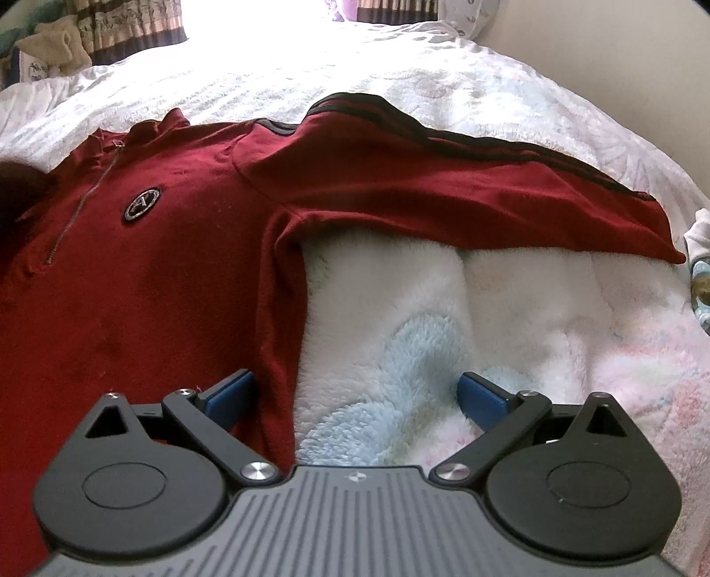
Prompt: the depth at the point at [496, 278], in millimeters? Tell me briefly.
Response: From where the picture was taken, the point at [496, 278] is about 177 millimeters away.

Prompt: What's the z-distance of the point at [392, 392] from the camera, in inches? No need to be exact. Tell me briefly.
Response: The point at [392, 392] is at a depth of 5 inches.

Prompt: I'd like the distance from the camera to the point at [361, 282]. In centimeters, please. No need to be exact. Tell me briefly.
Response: The depth of the point at [361, 282] is 16 centimeters.

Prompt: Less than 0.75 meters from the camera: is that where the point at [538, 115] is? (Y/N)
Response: Y

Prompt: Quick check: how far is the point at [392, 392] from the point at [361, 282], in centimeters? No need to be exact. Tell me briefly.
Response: distance from the point at [392, 392] to the point at [361, 282] is roughly 6 centimeters

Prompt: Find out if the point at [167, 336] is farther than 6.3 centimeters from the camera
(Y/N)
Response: Y

